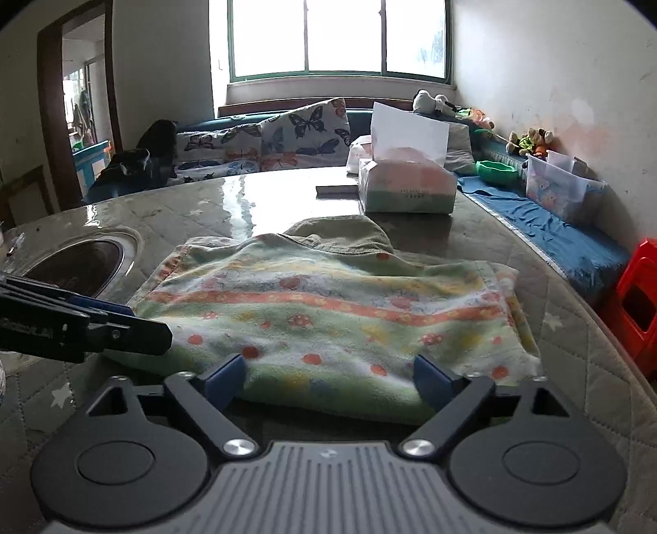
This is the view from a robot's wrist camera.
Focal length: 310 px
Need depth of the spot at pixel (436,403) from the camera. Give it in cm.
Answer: 10.3 centimetres.
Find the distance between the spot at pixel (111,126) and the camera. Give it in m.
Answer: 1.659 metres.
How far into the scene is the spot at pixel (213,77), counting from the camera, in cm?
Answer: 167.4 centimetres.
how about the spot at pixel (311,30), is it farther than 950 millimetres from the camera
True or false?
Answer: True.
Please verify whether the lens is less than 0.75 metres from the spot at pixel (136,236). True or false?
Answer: True.
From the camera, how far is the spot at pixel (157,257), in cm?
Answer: 30.9 centimetres.
